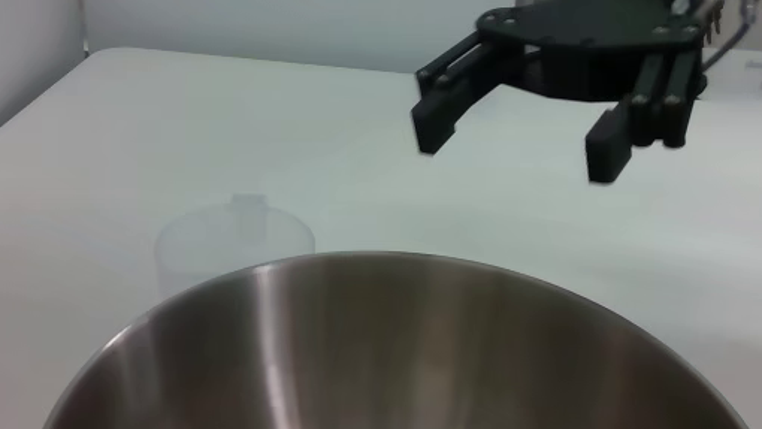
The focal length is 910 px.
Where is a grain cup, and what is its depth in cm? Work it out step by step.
Location: (236, 245)
Endpoints: (155, 259), (297, 217)
Apparent size = √((297 - 155)² + (259 - 217)²) = 148 px
Physical size ≈ 9.4 cm
Distance = focal length · physical size / apparent size = 910 · 9.4 / 148 = 57.8 cm
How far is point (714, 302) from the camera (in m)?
0.499
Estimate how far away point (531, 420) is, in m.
0.360
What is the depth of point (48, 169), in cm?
62.0
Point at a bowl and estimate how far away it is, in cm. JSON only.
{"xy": [417, 408], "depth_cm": 37.8}
